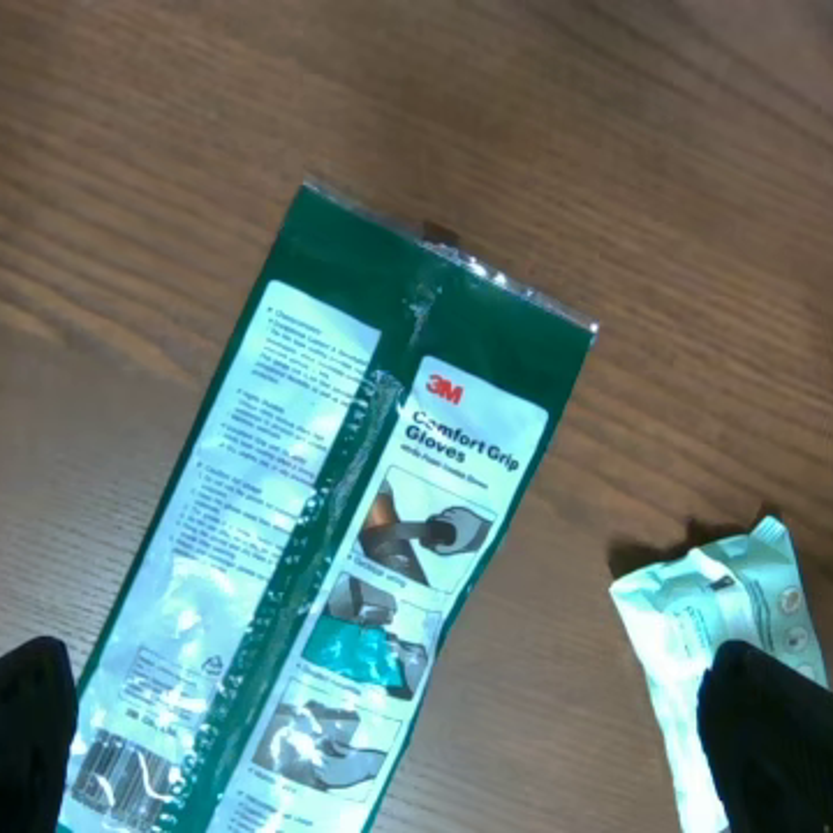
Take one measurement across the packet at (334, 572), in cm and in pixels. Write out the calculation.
True size ≈ 13.0 cm
Edge pixels: (163, 497), (451, 624)
Size in pixels = sqrt((451 - 163)^2 + (624 - 497)^2) = 315 px
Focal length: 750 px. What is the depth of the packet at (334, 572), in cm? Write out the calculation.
Distance = focal length * true size / size in pixels = 750 * 13.0 / 315 = 31.0 cm
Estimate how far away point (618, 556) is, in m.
0.331
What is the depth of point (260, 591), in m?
0.306
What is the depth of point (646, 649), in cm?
31.5
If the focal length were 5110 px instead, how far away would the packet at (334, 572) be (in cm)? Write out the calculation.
Distance = focal length * true size / size in pixels = 5110 * 13.0 / 315 = 210.9 cm
